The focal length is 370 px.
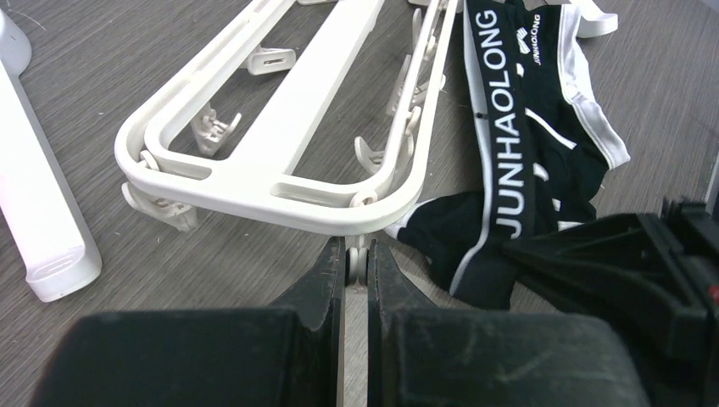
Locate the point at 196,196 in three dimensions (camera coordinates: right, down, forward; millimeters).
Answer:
(-61, -4, 137)

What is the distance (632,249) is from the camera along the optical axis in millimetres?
190

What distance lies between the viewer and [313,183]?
13.9 cm

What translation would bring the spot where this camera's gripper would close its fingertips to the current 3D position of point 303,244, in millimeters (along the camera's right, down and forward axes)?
(-36, 9, 102)

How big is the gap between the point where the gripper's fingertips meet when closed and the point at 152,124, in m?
0.103

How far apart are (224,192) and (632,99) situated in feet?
1.380

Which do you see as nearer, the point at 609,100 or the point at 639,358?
the point at 639,358

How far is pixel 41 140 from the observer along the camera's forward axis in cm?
22.7

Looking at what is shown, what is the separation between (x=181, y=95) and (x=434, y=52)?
0.448ft

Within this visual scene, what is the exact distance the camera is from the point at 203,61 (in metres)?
0.189

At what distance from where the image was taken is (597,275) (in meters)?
0.184

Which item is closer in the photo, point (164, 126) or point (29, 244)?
point (164, 126)

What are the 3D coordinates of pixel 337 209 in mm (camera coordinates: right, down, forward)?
(-8, 1, 132)

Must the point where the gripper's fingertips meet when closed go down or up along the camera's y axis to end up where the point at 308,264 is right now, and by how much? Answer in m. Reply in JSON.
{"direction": "down", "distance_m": 0.022}

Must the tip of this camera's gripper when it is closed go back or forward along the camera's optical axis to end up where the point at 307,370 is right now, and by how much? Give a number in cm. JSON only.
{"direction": "back", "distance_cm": 10.5}

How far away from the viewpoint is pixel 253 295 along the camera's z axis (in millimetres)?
234

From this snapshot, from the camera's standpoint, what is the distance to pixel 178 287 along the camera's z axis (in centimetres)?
22.6

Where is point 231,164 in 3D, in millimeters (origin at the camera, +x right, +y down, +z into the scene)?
(-51, -16, 145)

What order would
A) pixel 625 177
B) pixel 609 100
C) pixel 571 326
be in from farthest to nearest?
pixel 609 100 → pixel 625 177 → pixel 571 326

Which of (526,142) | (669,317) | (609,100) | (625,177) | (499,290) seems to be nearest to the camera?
(669,317)

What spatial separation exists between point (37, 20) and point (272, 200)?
27.4 centimetres

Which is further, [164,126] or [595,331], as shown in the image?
[164,126]

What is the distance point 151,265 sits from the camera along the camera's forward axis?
0.743 ft

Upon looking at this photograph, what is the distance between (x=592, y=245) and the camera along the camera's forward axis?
20.6 cm

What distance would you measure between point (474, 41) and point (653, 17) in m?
0.293

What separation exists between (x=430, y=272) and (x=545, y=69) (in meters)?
0.221

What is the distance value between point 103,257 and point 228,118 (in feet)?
0.403
